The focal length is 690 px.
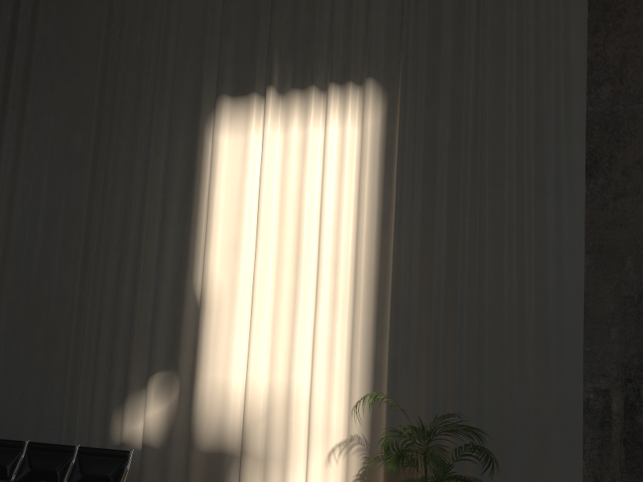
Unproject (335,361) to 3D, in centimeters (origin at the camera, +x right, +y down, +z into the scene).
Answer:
(13, 110, 628)

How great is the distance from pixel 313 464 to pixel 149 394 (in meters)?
1.89

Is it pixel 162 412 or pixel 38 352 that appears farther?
pixel 38 352

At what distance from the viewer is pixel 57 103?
26.9ft

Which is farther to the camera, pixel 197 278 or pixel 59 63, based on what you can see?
pixel 59 63

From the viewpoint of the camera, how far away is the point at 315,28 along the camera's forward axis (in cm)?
720

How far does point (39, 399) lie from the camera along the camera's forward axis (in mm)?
7393

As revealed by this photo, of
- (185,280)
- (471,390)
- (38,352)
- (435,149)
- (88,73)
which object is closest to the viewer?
(471,390)

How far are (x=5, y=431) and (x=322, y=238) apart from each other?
13.6 ft

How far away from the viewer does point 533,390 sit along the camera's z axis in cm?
566

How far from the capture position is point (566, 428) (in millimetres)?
5501

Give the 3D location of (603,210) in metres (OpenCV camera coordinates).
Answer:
(2.38, -0.25, 5.98)

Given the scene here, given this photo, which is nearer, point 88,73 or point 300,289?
point 300,289

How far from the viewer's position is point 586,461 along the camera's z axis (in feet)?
18.1

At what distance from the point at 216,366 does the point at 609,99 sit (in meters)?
4.30

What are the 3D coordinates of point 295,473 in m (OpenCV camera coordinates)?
(-0.24, 2.13, 6.16)

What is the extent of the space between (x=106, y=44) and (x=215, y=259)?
9.77 feet

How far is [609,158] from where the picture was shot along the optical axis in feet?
19.9

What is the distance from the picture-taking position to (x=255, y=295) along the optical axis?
21.9 feet

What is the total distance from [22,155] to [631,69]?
6.51m

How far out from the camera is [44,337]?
24.8 feet

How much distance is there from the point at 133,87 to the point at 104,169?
970 millimetres

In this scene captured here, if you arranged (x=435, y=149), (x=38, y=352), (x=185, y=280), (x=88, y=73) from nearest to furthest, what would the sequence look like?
(x=435, y=149), (x=185, y=280), (x=38, y=352), (x=88, y=73)
